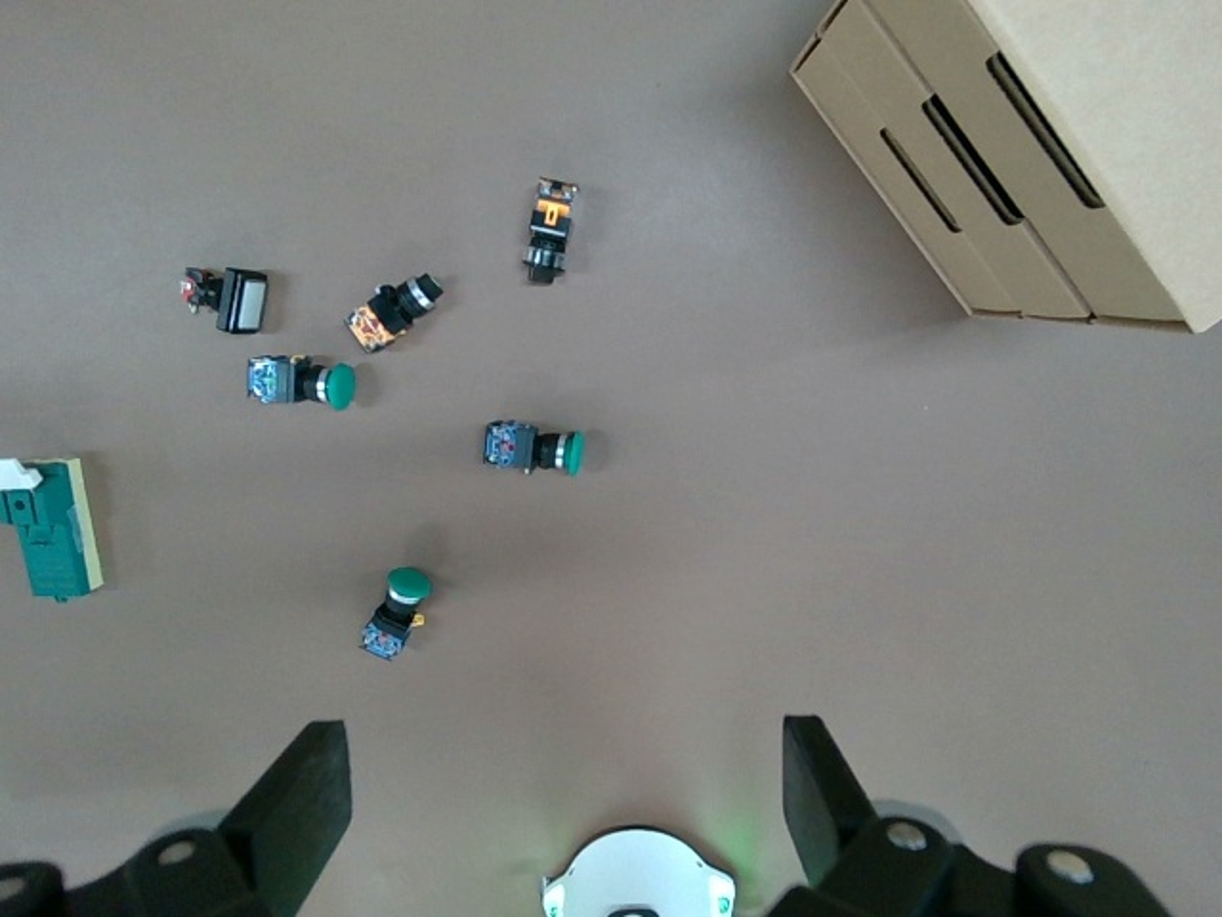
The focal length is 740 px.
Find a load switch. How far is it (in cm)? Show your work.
Location: (52, 528)
Edges: (35, 460), (62, 601)
Size in pixels = √((62 − 35)² + (601 − 460)²) = 144 px
True size ≈ 12.5 cm
Distance = focal length × true size / size in pixels = 740 × 12.5 / 144 = 64.2 cm
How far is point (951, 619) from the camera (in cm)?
65.9
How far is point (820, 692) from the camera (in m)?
0.679
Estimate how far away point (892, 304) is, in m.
0.598
